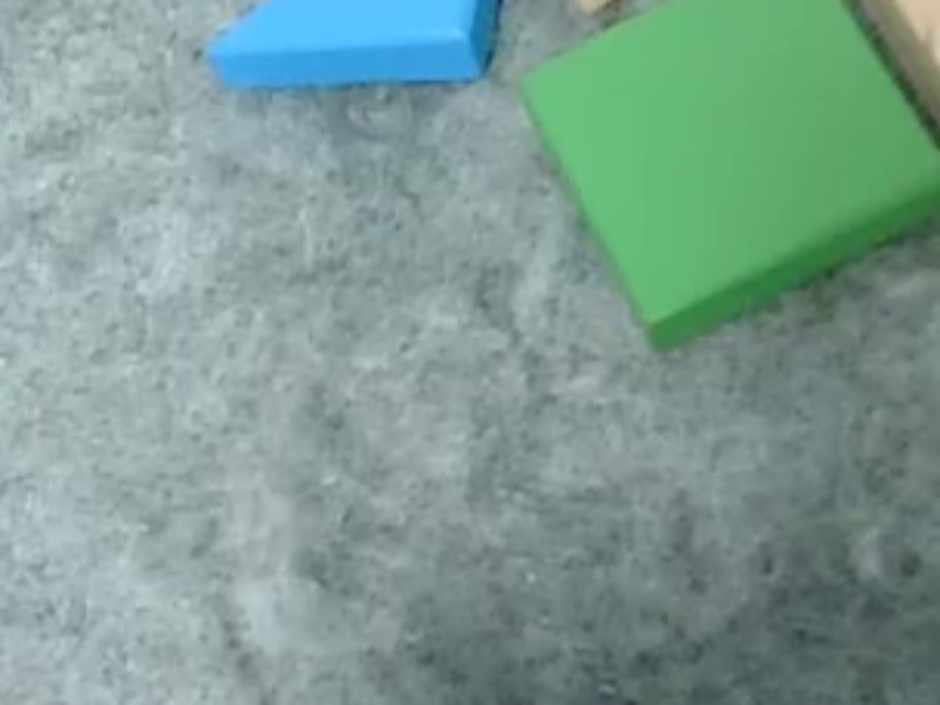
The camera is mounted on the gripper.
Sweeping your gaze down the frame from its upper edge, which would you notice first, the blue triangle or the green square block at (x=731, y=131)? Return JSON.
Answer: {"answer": "the blue triangle"}
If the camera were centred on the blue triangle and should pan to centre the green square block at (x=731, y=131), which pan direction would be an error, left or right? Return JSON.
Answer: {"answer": "left"}
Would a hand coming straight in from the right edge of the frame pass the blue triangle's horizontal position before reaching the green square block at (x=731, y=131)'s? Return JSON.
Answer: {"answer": "no"}
